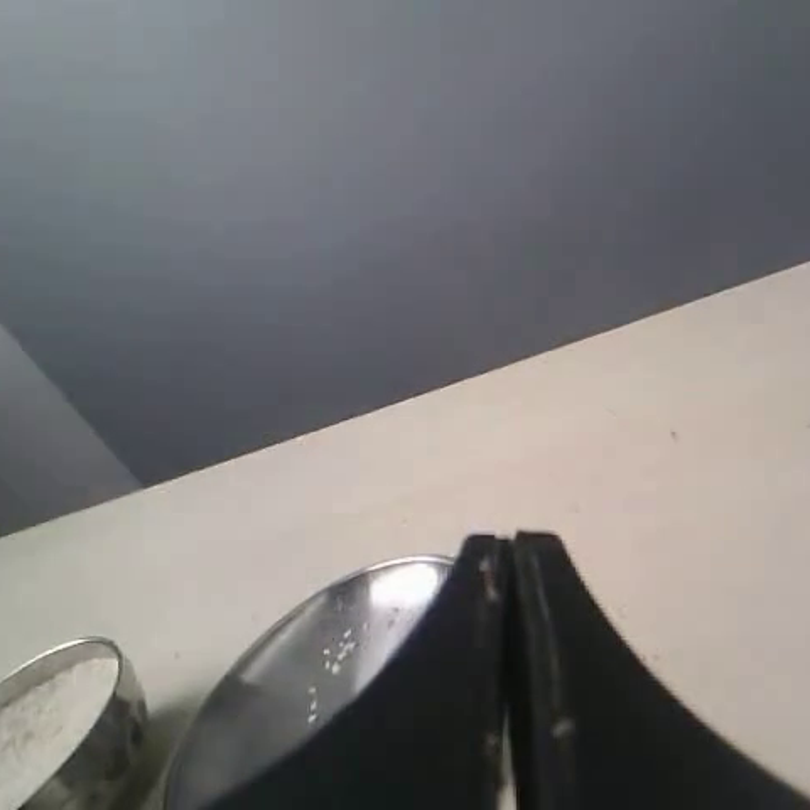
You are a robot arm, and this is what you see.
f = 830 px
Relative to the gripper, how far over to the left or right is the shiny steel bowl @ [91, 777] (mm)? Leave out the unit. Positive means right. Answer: -213
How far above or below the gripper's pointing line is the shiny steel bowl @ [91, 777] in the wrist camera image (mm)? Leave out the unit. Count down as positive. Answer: 269
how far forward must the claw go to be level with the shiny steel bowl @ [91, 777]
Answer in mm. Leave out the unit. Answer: 227
